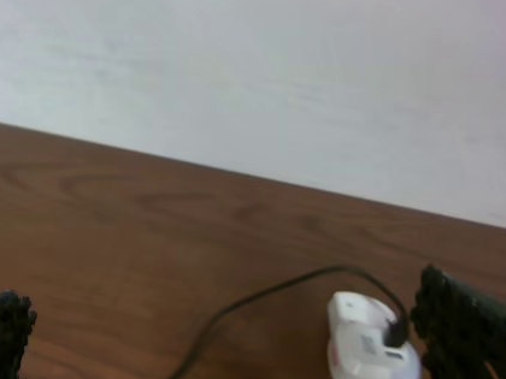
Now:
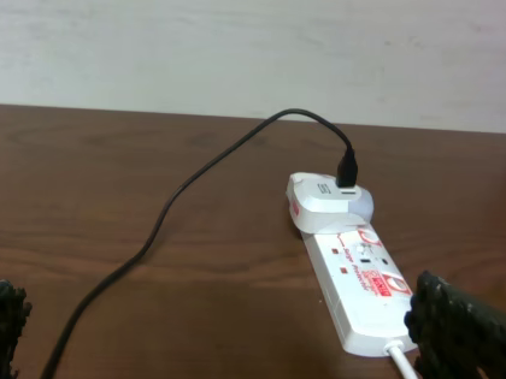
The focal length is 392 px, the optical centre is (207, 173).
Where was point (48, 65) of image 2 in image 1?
[110, 109]
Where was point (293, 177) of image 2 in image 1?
[339, 302]
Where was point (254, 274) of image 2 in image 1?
out of view
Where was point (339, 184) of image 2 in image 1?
[385, 342]
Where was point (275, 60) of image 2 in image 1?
[342, 138]
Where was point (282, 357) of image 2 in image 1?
out of view
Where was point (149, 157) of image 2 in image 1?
[196, 232]
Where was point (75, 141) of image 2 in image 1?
[126, 198]
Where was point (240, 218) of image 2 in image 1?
[276, 335]
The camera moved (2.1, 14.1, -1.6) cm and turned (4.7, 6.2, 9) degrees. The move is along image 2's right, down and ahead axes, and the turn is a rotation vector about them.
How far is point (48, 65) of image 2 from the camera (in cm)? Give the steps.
In image 1: (110, 109)
Lens distortion: small
With the camera's turn undone = (110, 109) rotated by (-4.7, -6.2, -9) degrees = (58, 160)
Disparity in y = 160 - 65 = 95 px
Pixels from centre = 160 - 173 = -13 px
Depth = (focal length * move down - pixels from centre * move ahead) / disparity = (392 * 14.1 - (-13) * (-1.6)) / 95 = (5527.2 - 20.8) / 95 = 5506.4 / 95 = 58.0 cm
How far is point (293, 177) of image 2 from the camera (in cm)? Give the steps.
In image 1: (339, 302)
Lens distortion: small
With the camera's turn undone = (339, 302) rotated by (-4.7, -6.2, -9) degrees = (317, 314)
Disparity in y = 314 - 177 = 137 px
Pixels from centre = 314 - 173 = 141 px
Depth = (focal length * move down - pixels from centre * move ahead) / disparity = (392 * 14.1 - 141 * (-1.6)) / 137 = (5527.2 - (-225.6)) / 137 = 5752.8 / 137 = 42.0 cm
